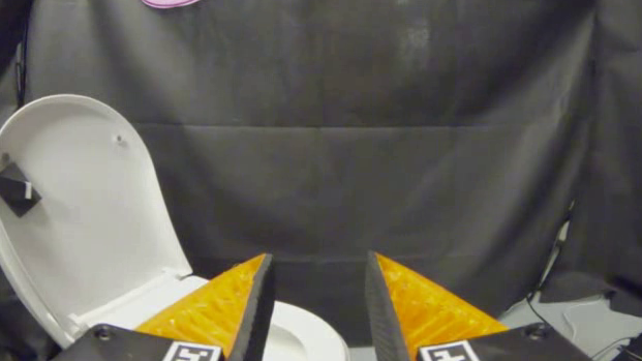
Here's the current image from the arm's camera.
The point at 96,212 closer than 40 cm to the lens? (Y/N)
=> N
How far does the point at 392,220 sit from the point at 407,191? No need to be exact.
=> around 9 cm
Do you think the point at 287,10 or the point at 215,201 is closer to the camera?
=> the point at 287,10
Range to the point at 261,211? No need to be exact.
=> around 81 cm
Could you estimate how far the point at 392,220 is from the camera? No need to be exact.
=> around 81 cm
